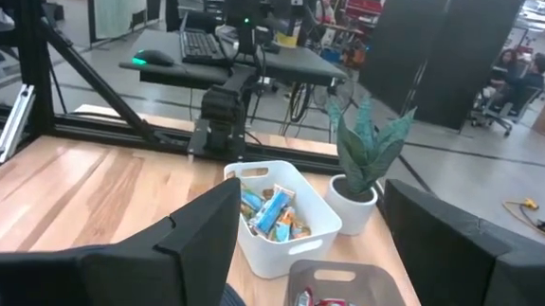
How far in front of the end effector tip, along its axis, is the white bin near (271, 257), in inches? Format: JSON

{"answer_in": 9.9}

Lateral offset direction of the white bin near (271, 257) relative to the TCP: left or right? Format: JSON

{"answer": "left"}

